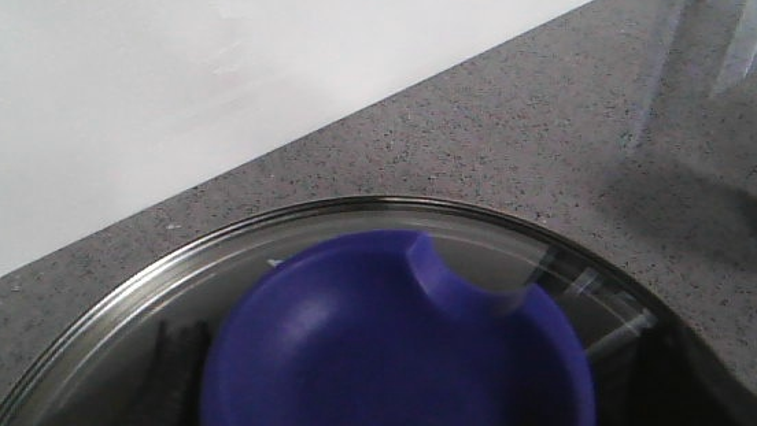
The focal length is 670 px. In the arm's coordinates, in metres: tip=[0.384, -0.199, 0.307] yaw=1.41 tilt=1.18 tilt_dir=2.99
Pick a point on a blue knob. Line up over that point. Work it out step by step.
Blue knob: pixel (401, 385)
Spot straight below the gripper: (426, 372)
Offset right in the picture ~ -0.005 m
Offset up in the picture ~ -0.002 m
Picture right, in the arm's axes = (cos(yaw), sin(yaw)) = (cos(1.41), sin(1.41)) = (0.160, 0.987)
Picture up, in the arm's axes = (-sin(yaw), cos(yaw)) = (-0.987, 0.160)
Move = offset right * picture right + offset up * picture up = -0.005 * (0.160, 0.987) + (-0.002) * (-0.987, 0.160) = (0.001, -0.005) m
New position = tip + move = (0.384, -0.199) + (0.001, -0.005) = (0.385, -0.204) m
Length of the move = sqrt(0.001**2 + (-0.005)**2) = 0.005 m
Lined up before moving (within 0.02 m)? 0.005 < 0.02, so yes
